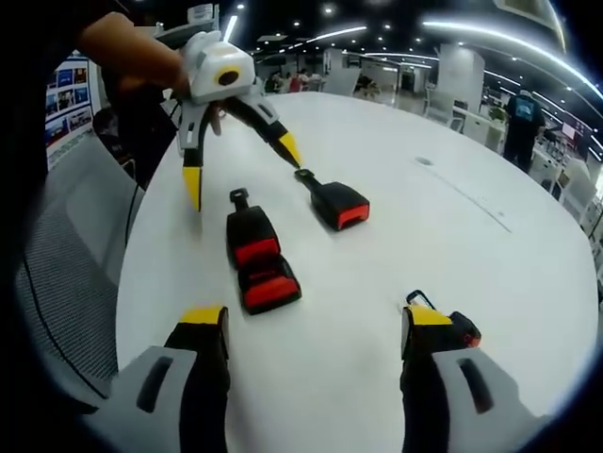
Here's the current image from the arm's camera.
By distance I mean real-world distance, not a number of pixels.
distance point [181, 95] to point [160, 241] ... 202 millimetres
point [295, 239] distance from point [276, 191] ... 109 millimetres
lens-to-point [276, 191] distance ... 305 millimetres
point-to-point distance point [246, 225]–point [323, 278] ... 97 millimetres
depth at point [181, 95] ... 180 millimetres
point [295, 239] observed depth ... 227 millimetres
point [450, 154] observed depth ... 456 millimetres
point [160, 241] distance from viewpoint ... 229 millimetres
